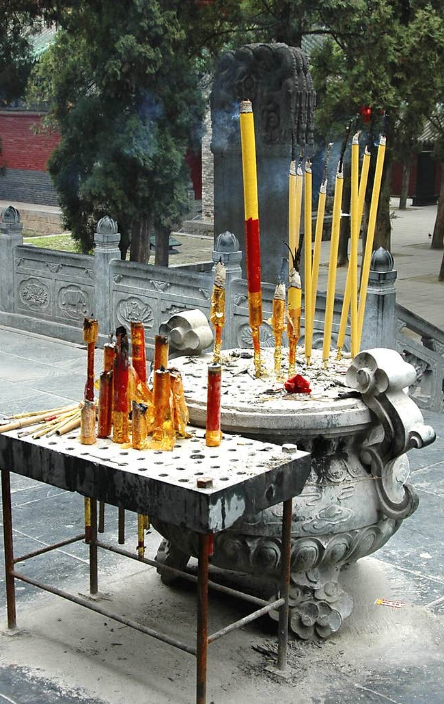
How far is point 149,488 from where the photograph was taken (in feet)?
14.1

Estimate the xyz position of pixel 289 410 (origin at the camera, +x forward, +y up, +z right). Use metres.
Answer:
(4.88, -0.26, 0.30)

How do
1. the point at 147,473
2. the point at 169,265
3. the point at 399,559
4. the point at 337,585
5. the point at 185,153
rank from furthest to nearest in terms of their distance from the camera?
the point at 169,265 → the point at 185,153 → the point at 399,559 → the point at 337,585 → the point at 147,473

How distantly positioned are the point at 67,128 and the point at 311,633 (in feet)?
41.4

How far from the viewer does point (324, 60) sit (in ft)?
61.4

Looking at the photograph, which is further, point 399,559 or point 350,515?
point 399,559

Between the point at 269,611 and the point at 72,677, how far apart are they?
0.97 meters

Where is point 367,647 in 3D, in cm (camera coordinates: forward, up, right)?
(518, -142, 70)

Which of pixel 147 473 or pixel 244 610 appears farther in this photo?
pixel 244 610

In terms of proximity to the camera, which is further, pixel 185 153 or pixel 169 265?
pixel 169 265

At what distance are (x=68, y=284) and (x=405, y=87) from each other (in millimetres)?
6381

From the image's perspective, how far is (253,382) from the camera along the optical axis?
5.41m

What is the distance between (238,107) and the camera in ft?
48.7

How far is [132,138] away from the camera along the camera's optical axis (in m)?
15.8

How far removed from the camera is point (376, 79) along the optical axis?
16132 mm

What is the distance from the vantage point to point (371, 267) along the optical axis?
10.6 m

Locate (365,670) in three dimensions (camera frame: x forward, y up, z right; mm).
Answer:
(4959, -1459, 661)

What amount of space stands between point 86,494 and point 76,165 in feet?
41.8

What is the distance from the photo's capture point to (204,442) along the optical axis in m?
4.78

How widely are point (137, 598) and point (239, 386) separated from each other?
1267 millimetres

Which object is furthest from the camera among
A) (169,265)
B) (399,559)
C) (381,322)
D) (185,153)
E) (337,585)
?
(169,265)

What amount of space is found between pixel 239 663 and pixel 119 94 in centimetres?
1236

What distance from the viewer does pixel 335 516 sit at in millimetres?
5040
